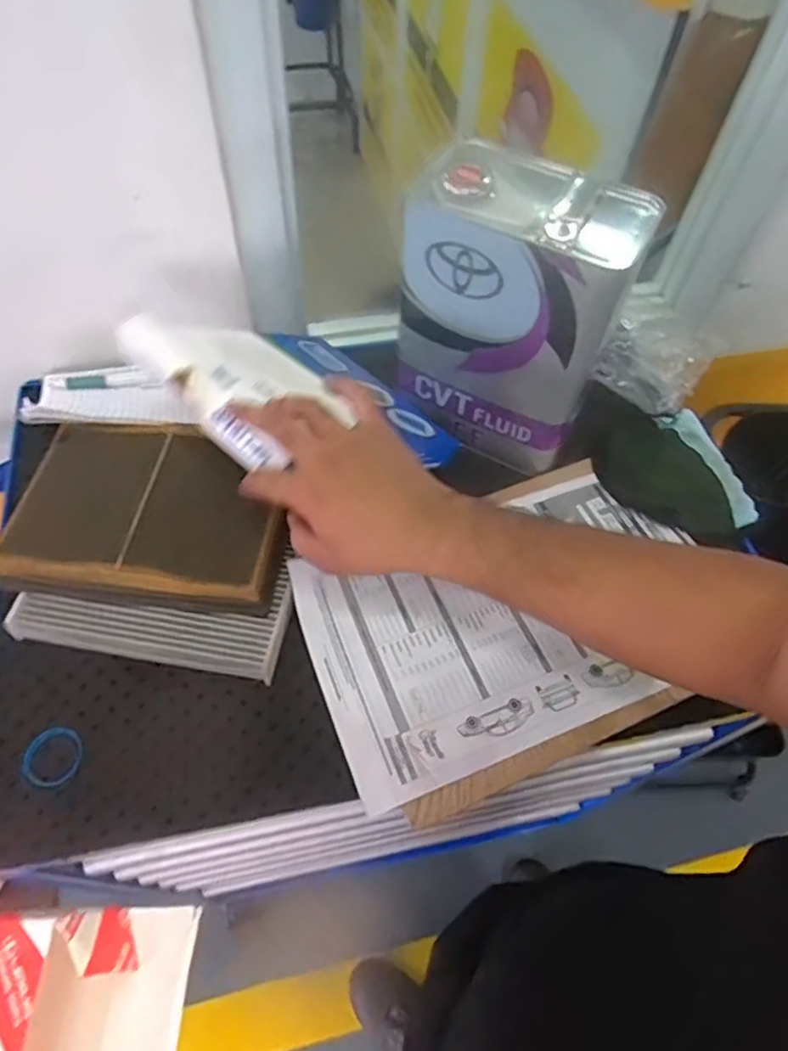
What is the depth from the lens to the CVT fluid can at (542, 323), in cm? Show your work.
Edges: (584, 173), (466, 446)
True size across the view: about 26.5 cm
Apparent size = sqrt((584 - 466)^2 + (446 - 173)^2) = 297 px
Focal length: about 640 px
Depth = focal length * true size / apparent size = 640 * 26.5 / 297 = 57.1 cm
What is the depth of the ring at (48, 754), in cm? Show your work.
Edges: (54, 726), (54, 790)
True size across the view: about 4.8 cm
Apparent size = 790 - 726 = 64 px
Depth = focal length * true size / apparent size = 640 * 4.8 / 64 = 48.0 cm
